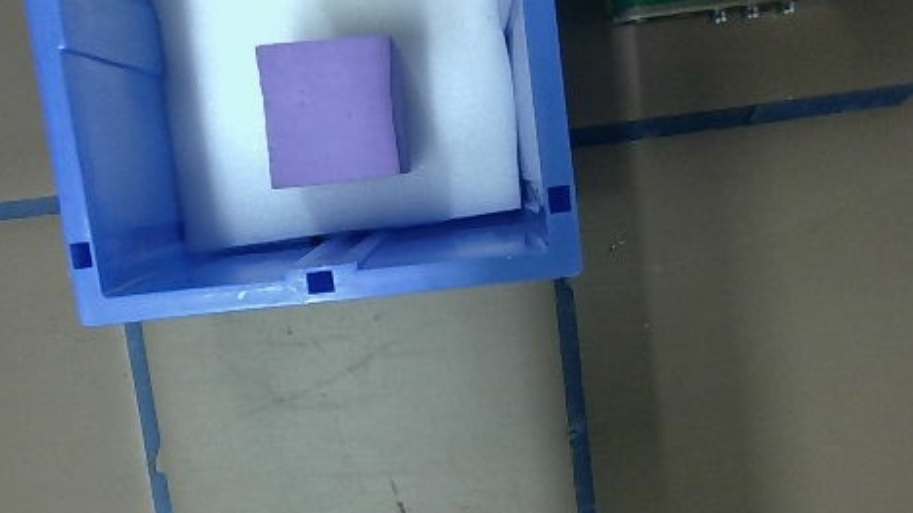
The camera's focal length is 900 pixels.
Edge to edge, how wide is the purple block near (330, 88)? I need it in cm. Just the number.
5.9
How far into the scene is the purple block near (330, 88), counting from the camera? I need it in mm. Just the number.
400
